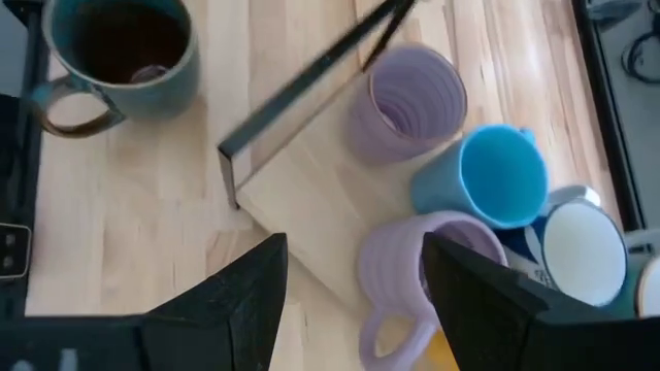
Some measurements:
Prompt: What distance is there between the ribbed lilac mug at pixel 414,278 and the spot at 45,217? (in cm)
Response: 33.4 centimeters

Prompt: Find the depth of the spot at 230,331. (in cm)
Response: 5.7 centimeters

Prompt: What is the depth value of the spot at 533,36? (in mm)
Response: 521 millimeters

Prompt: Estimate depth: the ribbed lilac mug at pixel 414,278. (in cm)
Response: 23.7 centimeters

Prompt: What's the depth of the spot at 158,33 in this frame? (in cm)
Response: 31.3 centimeters

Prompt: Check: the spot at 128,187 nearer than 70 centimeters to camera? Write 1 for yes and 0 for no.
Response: 1

